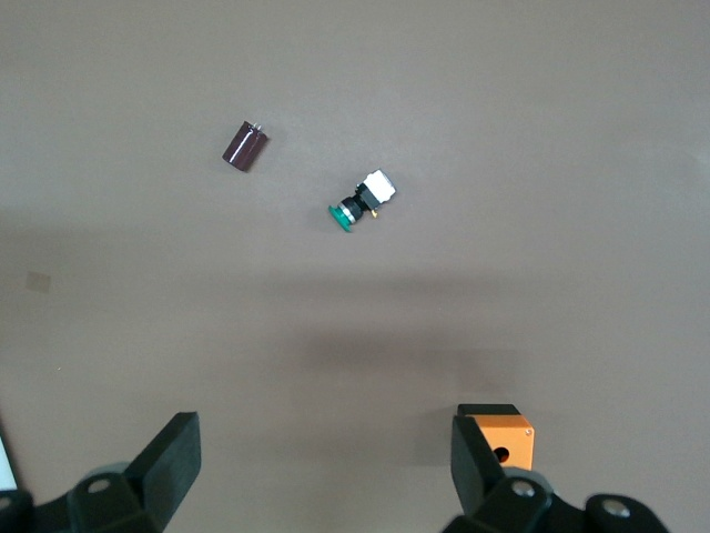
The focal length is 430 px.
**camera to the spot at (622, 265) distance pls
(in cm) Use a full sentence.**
From the viewpoint of this photo, the spot at (622, 265) is 54.0 cm away.

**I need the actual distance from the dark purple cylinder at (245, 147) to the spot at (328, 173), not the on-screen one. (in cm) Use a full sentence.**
From the dark purple cylinder at (245, 147) to the spot at (328, 173) it is 10.1 cm.

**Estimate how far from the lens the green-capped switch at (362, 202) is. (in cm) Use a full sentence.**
The camera is separated from the green-capped switch at (362, 202) by 50.6 cm.

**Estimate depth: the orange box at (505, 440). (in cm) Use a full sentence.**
Measured from the camera, the orange box at (505, 440) is 50.3 cm away.

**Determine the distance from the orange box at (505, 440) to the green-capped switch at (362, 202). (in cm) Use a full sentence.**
The segment joining the orange box at (505, 440) and the green-capped switch at (362, 202) has a length of 32.7 cm.

